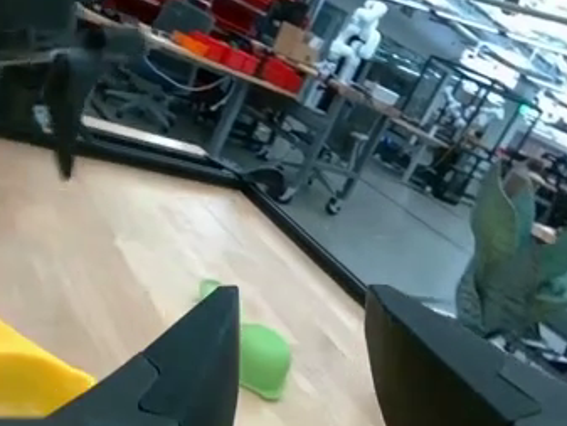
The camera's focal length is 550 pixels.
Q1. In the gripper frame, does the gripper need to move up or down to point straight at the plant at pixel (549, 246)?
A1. In gripper coordinates, the vertical direction toward the plant at pixel (549, 246) is down.

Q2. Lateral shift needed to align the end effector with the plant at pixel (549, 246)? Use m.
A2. The side offset from the fingertips to the plant at pixel (549, 246) works out to 0.241 m to the right.

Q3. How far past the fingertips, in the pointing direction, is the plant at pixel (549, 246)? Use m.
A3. The fingertips would draw even with the plant at pixel (549, 246) after a forward move of 0.321 m.

